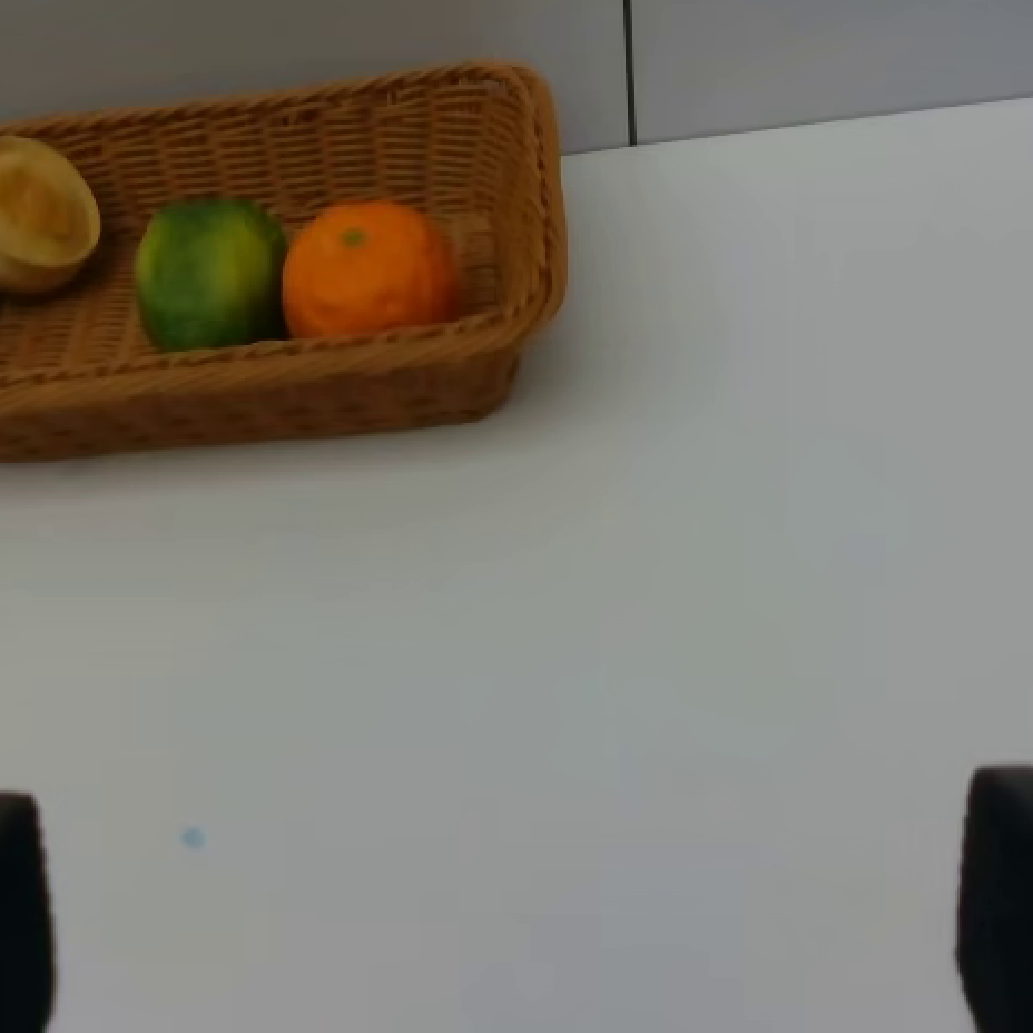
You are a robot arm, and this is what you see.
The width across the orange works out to 7 centimetres.
